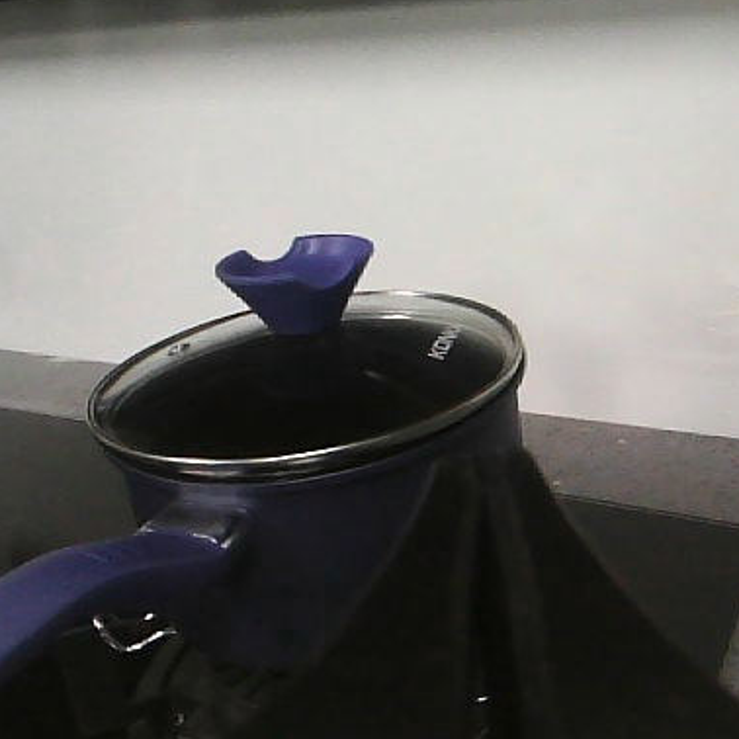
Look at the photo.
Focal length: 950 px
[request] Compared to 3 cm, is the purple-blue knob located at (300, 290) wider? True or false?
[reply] True.
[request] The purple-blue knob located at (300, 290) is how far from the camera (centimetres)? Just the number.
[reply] 35
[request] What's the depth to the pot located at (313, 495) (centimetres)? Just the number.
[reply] 31
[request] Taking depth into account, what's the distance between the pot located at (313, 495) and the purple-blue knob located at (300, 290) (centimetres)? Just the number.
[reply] 8
